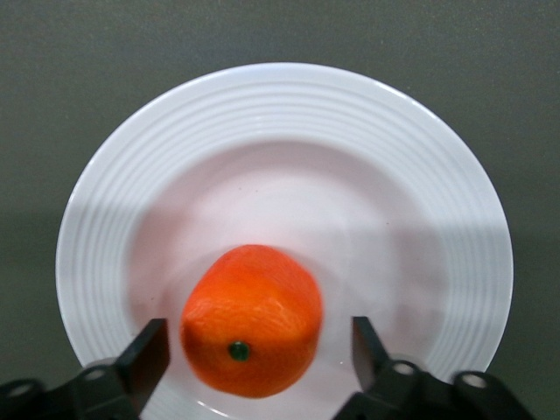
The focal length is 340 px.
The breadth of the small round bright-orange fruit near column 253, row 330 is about 6 cm.
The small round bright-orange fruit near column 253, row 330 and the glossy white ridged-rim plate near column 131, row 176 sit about 9 cm from each other.
